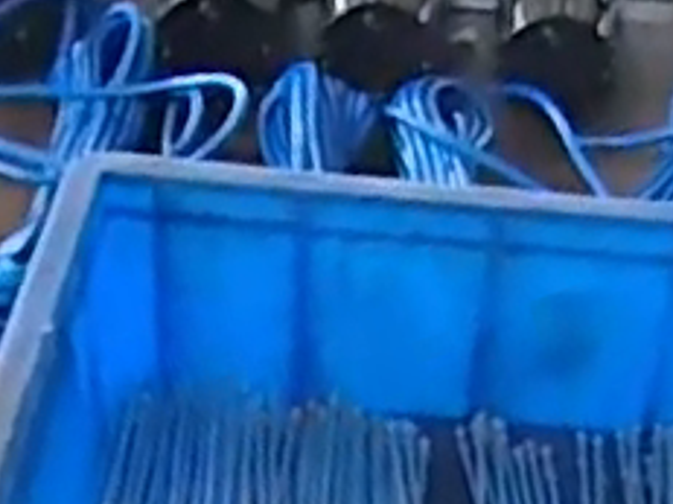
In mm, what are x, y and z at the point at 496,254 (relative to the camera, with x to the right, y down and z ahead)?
(78, 1, 806)

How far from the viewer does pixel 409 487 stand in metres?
0.832

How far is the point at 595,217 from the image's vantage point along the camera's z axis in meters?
0.802

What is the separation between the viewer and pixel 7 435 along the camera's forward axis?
0.658m

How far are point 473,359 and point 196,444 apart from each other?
148 mm

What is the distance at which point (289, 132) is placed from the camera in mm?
1164

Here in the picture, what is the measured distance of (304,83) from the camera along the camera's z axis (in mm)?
1212

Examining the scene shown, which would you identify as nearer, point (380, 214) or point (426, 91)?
point (380, 214)

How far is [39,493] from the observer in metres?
0.697

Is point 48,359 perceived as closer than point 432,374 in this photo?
Yes

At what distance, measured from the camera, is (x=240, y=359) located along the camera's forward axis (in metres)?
0.864

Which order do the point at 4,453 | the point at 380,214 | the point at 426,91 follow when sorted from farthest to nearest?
the point at 426,91 > the point at 380,214 > the point at 4,453

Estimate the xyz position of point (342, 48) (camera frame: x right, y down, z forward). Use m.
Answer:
(0.005, -0.148, 1.224)

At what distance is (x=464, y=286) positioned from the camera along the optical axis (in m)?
0.820

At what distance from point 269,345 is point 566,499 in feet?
0.563

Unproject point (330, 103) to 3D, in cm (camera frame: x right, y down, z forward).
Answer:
(-0.3, -10.2, 116.4)

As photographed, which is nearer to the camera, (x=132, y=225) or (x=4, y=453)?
(x=4, y=453)

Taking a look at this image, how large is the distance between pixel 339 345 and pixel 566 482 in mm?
137

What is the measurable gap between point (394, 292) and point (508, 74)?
42.8cm

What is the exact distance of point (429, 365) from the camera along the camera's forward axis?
0.865 meters

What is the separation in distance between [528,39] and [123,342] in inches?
18.78

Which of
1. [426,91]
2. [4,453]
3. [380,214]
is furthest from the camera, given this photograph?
[426,91]

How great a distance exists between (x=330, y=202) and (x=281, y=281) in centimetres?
5.8
